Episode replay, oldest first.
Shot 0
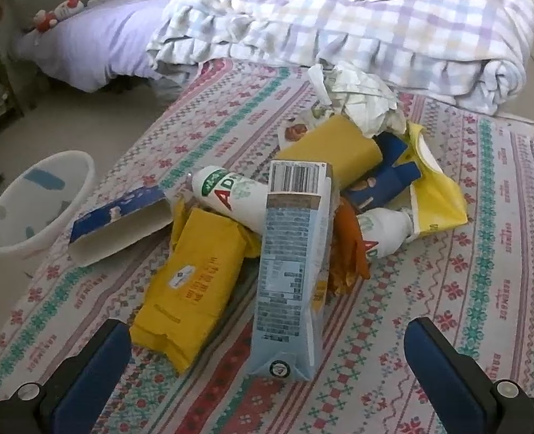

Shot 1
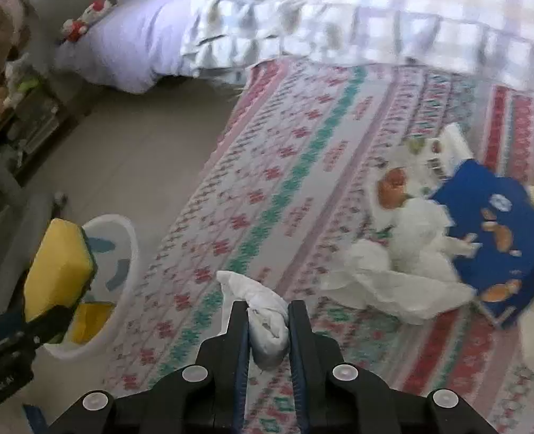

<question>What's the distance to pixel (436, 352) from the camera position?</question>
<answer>roughly 172 millimeters</answer>
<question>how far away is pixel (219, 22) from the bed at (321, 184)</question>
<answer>roughly 293 millimeters</answer>
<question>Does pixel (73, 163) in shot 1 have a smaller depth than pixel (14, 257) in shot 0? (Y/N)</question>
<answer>N</answer>
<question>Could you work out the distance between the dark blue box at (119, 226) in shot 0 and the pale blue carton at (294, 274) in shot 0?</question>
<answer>roughly 154 millimeters</answer>
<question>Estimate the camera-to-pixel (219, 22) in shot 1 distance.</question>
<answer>roughly 395 millimeters</answer>
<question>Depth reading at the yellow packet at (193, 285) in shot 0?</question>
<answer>roughly 221 millimeters</answer>
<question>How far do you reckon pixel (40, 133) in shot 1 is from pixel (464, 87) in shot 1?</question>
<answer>roughly 1725 millimeters</answer>
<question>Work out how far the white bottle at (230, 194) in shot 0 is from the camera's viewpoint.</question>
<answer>roughly 246 millimeters</answer>
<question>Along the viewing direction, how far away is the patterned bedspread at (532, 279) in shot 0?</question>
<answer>roughly 213 millimeters</answer>
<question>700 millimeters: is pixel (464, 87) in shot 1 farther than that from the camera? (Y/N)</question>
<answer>N</answer>
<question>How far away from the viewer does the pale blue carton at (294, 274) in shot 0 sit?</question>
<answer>roughly 160 millimeters</answer>
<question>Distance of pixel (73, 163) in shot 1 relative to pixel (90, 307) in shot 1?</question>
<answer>roughly 1058 millimeters</answer>
